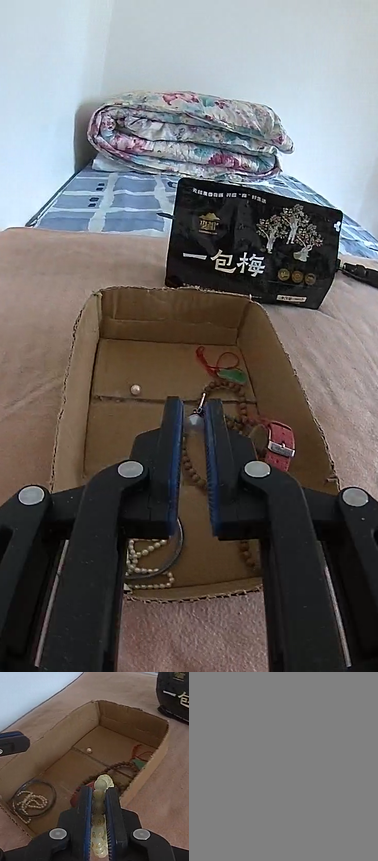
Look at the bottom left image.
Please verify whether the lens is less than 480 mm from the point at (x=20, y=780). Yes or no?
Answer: yes
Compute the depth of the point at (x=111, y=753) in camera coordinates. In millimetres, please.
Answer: 381
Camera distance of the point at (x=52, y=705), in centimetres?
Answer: 53.9
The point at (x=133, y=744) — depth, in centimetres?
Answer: 38.6
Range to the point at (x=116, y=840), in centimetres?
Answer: 8.0
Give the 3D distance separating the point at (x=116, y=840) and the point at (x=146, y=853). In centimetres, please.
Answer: 1.3
